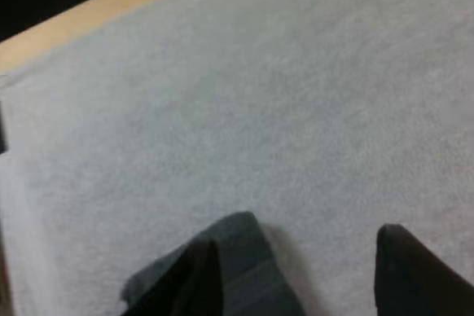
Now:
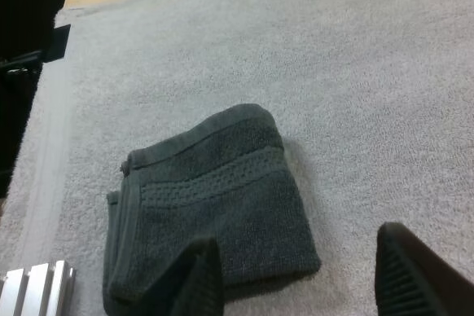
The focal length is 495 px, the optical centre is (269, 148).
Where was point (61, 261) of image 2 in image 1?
out of view
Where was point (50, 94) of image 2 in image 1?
[11, 200]
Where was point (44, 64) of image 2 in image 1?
out of view
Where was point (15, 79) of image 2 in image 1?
out of view
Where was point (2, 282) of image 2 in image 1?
out of view
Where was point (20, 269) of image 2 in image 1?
out of view
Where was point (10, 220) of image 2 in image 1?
out of view
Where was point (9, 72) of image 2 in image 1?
out of view
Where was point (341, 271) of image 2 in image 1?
out of view
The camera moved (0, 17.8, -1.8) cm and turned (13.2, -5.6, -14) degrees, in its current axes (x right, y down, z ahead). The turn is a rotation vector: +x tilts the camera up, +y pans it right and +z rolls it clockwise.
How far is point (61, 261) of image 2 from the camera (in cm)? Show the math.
In image 1: out of view, so can't triangulate
Depth ~ 36.6 cm
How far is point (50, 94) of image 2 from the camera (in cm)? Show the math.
In image 1: (11, 200)
Lens distortion: small
With the camera's turn undone = (11, 200) rotated by (-13.2, 5.6, 14) degrees = (43, 255)
Parallax in y = 255 - 94 = 161 px
Pixels from centre = 255 - 148 = 107 px
Depth = (focal length * move down - pixels from centre * move ahead) / parallax = (495 * 17.8 - 107 * (-1.8)) / 161 = (8811 - (-192.6)) / 161 = 9003.6 / 161 = 55.9 cm
